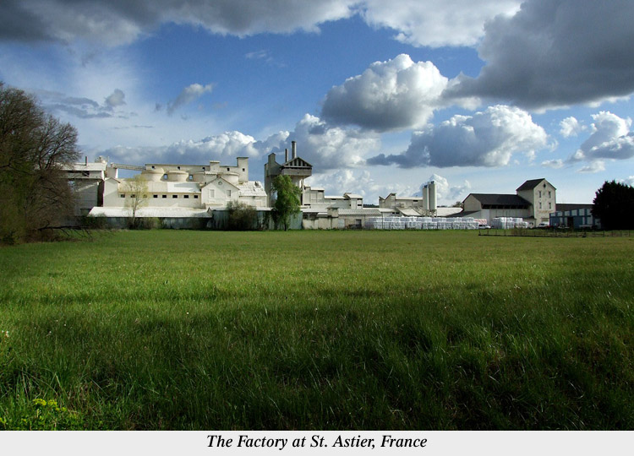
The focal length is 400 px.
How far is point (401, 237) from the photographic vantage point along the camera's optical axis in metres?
40.0

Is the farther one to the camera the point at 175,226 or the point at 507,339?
the point at 175,226

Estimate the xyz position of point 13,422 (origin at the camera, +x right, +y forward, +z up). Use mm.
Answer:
(-1851, 2471, -1190)

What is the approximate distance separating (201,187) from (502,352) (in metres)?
80.2

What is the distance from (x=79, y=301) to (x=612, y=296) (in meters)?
7.50

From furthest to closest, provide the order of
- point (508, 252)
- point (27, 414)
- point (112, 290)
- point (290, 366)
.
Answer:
point (508, 252)
point (112, 290)
point (290, 366)
point (27, 414)

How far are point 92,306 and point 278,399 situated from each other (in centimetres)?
419

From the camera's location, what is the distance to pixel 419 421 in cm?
250

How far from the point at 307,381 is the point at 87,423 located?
145cm

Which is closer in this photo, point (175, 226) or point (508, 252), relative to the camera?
point (508, 252)

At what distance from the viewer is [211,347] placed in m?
3.61

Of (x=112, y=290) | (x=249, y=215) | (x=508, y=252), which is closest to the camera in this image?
(x=112, y=290)

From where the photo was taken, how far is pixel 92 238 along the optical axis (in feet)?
102

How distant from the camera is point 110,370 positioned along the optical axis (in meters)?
3.21

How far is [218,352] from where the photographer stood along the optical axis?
3443mm

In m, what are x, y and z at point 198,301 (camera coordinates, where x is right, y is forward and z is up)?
(-1.77, 6.04, -1.10)

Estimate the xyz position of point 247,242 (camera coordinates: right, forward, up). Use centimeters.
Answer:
(-497, 2883, -105)

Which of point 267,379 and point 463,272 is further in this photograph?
point 463,272

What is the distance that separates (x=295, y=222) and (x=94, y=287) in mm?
67757

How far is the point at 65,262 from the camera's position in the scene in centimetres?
1341

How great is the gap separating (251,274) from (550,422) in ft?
24.8

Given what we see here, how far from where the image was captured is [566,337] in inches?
140

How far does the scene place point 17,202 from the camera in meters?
27.6
